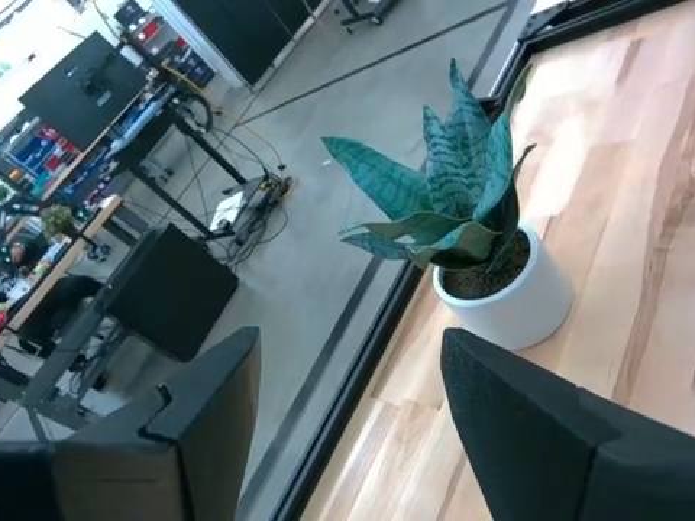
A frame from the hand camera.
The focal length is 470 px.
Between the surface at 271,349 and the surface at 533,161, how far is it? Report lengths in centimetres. 173.5 cm
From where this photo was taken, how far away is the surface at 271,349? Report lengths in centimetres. 212.9 cm
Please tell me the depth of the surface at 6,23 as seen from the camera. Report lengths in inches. 158.8 in
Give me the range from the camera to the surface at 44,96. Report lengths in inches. 93.1 in
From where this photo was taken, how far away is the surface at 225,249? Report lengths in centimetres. 306.4 cm
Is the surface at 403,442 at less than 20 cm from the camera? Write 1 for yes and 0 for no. 0
